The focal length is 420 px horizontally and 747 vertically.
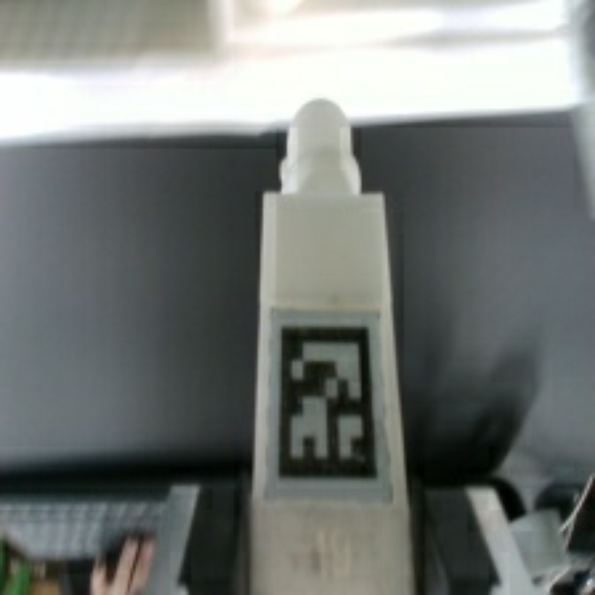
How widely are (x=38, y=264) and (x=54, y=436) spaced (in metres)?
0.172

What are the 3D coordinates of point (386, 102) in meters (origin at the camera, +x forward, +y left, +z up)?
(0.177, -0.036, 0.045)

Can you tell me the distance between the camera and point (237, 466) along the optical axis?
0.452 meters

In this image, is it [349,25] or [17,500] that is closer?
[349,25]

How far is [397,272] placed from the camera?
28.7 centimetres

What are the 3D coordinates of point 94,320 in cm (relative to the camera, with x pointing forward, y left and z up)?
(31.3, 15.4, -1.1)

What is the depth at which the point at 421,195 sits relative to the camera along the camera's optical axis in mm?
250

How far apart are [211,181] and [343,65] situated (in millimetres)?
103

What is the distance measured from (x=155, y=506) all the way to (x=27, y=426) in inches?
5.20

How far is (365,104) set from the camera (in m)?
0.178

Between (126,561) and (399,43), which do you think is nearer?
(399,43)

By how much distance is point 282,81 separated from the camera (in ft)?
0.568

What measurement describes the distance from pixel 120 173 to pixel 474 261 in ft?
0.736

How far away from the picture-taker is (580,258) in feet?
0.919

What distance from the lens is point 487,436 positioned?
0.418 m

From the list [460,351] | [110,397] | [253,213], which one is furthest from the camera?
[110,397]

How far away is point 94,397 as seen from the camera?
0.372 metres

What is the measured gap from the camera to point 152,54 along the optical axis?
0.563 ft

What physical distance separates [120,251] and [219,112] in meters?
0.129

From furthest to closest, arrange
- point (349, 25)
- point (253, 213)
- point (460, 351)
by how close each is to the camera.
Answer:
point (460, 351), point (253, 213), point (349, 25)

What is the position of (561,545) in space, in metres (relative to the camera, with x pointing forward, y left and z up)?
(0.388, -0.240, -0.131)

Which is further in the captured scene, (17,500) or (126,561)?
(126,561)

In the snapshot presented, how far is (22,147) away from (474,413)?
0.368 meters
